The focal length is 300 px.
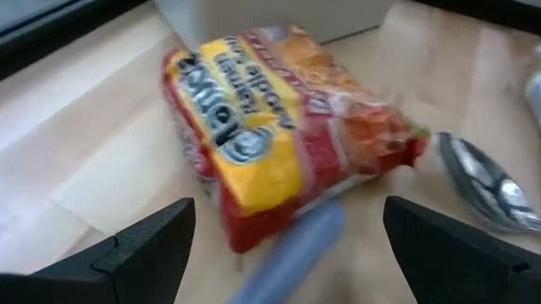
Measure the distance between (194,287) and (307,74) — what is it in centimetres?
11.3

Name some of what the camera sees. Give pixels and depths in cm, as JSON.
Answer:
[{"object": "silver spoon", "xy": [487, 181], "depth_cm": 14.7}]

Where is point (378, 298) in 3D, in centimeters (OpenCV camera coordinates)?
(4.5, 6.1, 12.4)

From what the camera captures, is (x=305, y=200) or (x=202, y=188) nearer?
(x=305, y=200)

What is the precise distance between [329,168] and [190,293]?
0.08 metres

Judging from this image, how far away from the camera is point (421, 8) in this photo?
29.6 centimetres

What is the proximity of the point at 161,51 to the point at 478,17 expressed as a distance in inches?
11.43

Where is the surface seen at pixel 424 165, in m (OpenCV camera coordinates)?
(0.087, 0.008, 0.171)

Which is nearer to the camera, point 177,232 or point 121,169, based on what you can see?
point 177,232

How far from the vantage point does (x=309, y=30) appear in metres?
0.22

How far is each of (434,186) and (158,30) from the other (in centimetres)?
22.6

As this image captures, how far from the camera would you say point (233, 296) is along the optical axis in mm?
120

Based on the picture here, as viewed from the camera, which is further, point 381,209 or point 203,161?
point 381,209

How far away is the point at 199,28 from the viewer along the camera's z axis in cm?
18.6

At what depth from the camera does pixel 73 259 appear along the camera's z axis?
6.3 centimetres

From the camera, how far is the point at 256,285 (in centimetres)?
11.5

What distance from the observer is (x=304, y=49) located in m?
0.18

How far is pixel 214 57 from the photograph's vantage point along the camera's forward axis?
14.4cm
